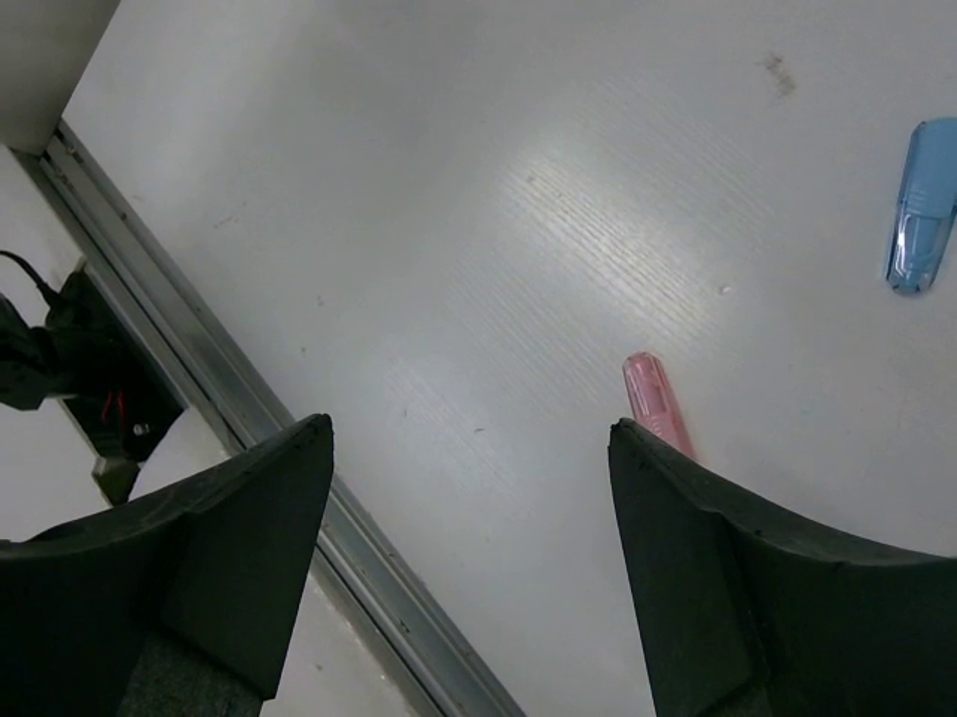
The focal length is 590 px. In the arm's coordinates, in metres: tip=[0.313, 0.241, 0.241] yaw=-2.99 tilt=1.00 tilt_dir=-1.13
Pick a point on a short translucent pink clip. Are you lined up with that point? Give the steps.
Short translucent pink clip: pixel (655, 411)
Where the gripper would land if it went straight down: (636, 409)
Offset right in the image ~ 0.013 m
Offset up in the image ~ 0.000 m
Image right, in the arm's axes = (cos(yaw), sin(yaw)) = (cos(-2.99), sin(-2.99)) = (-0.989, -0.151)
Image up, in the arm's axes = (-sin(yaw), cos(yaw)) = (0.151, -0.989)
Move = offset right * image right + offset up * image up = 0.013 * (-0.989, -0.151) + 0.000 * (0.151, -0.989) = (-0.013, -0.002) m
Goal = tip + move = (0.313, 0.241) + (-0.013, -0.002) = (0.300, 0.239) m
Length of the move = sqrt((-0.013)**2 + (-0.002)**2) = 0.013 m
Lined up (within 0.02 m)? 0.013 < 0.02, so yes
